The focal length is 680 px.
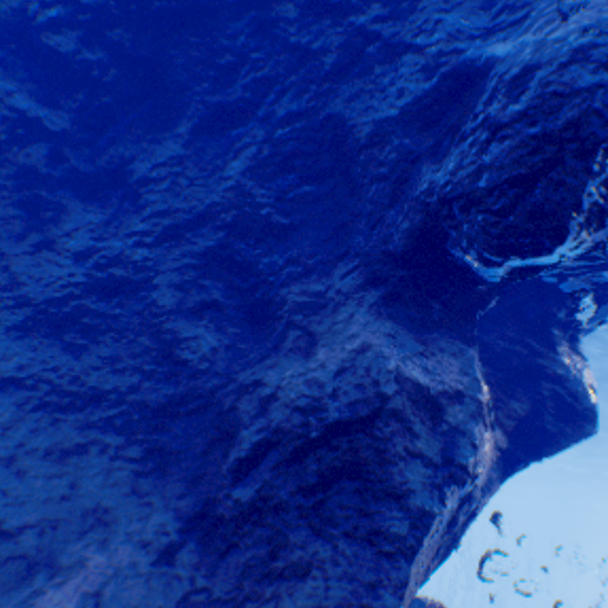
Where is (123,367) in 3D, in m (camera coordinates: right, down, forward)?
(-1.47, 0.54, 6.14)

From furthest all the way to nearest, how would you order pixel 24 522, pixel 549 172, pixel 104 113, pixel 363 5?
pixel 104 113, pixel 363 5, pixel 24 522, pixel 549 172

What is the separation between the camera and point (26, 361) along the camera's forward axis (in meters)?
6.21

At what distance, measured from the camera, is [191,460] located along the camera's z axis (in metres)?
5.70

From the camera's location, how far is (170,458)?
5.77m

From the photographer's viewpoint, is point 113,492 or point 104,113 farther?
point 104,113

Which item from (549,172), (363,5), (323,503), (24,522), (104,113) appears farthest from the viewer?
(104,113)

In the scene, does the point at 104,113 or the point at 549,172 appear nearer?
the point at 549,172

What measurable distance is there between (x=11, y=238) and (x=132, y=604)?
338 centimetres

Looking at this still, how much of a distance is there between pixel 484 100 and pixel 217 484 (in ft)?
11.6

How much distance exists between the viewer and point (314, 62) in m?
6.27

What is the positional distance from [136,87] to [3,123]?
1.22 m

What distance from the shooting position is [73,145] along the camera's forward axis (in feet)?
22.3

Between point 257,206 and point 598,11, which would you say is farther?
point 257,206

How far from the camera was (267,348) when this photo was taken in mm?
5791

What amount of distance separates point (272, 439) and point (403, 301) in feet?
4.98

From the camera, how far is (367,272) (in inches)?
223

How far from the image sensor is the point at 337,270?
5823mm

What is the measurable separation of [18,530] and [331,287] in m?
3.03

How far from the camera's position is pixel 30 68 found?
683 centimetres

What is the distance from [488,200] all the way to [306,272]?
191 centimetres

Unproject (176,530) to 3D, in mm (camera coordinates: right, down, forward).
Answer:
(-906, 1709, 5332)

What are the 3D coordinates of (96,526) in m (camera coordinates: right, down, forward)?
(-1.55, 1.72, 5.59)
